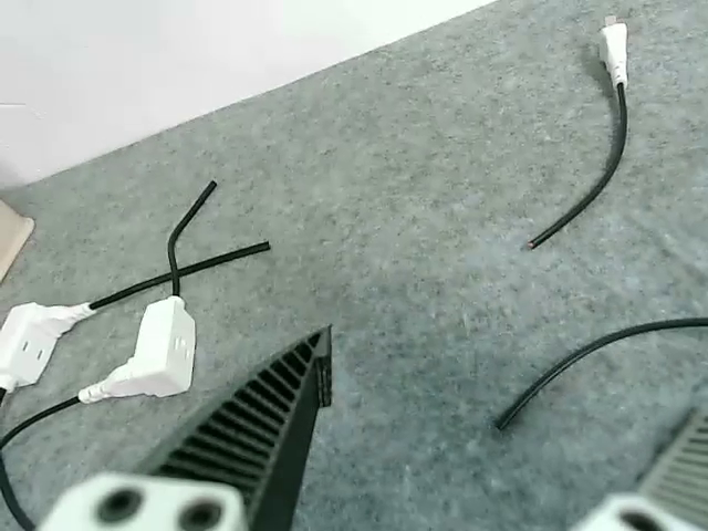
In this image, the depth of the spot at pixel column 374, row 324 is roughly 0.253 metres.
In this image, the depth of the spot at pixel column 656, row 83 is roughly 0.284 metres.
Judging by eye, the spot at pixel column 649, row 267 is 0.219 metres from the camera.
In camera coordinates, the spot at pixel column 508, row 38 has a depth of 0.362 metres.
The distance between the lens and the spot at pixel column 59, row 477 is 0.267 metres.
From the spot at pixel column 374, row 324 to the spot at pixel column 649, row 267 it is 0.127 metres.
